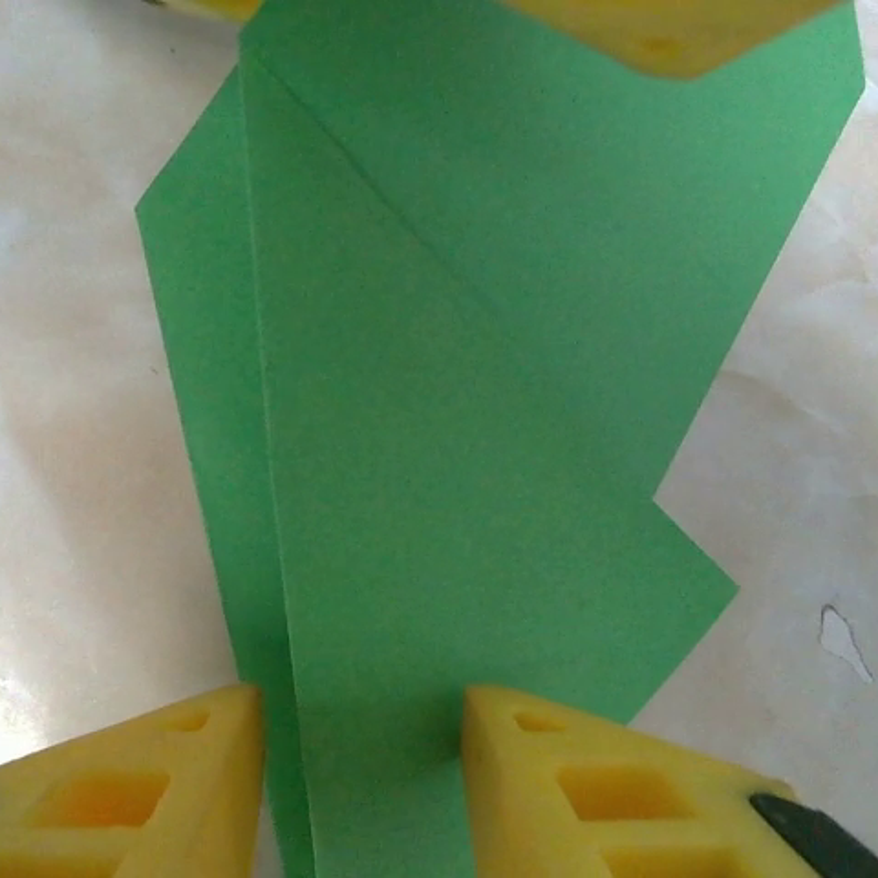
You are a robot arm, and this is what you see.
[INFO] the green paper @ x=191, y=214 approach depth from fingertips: 4.6 centimeters
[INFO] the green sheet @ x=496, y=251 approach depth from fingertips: 5.1 centimeters
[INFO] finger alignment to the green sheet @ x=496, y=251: right 2.2 centimeters / up 5.0 centimeters
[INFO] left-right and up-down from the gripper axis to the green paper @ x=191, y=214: left 2.6 centimeters / up 5.7 centimeters
